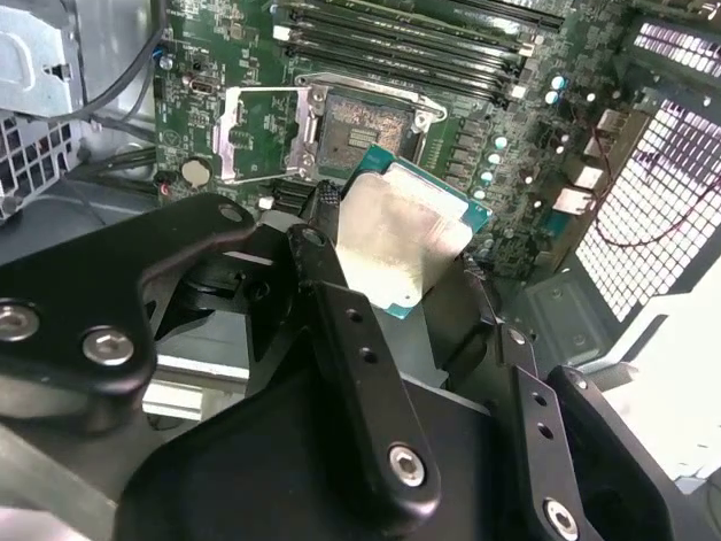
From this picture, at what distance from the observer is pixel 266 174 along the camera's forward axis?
0.333 metres

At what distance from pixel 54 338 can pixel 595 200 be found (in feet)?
1.062

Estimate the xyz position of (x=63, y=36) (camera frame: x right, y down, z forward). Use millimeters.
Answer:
(-139, -110, 211)

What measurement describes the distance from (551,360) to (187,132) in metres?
0.286

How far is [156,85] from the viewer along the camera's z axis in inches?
11.65

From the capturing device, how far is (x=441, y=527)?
64 mm

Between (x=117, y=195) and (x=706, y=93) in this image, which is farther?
(x=117, y=195)

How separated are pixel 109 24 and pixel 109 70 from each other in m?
0.029

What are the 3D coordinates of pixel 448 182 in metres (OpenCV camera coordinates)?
(0.063, -0.063, 0.327)

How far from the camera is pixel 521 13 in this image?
0.865 ft

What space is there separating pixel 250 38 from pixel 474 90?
0.146 m

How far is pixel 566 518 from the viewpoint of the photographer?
0.219 ft

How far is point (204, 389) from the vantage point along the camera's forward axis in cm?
27.0

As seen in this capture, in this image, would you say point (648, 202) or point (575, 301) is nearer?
point (648, 202)

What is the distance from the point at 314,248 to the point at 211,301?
1.02 inches

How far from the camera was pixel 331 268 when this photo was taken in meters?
0.102

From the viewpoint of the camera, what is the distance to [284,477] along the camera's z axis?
0.198 ft

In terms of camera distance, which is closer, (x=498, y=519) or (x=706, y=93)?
(x=498, y=519)

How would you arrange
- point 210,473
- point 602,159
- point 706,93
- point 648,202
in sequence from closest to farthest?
point 210,473 → point 706,93 → point 648,202 → point 602,159

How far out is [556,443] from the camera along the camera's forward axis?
8.2 cm

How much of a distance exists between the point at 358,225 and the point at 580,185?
8.73 inches

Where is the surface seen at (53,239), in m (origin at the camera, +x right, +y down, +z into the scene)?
(-0.207, -0.021, 0.303)

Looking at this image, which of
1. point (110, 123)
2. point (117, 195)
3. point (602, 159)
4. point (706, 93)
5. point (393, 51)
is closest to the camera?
point (706, 93)
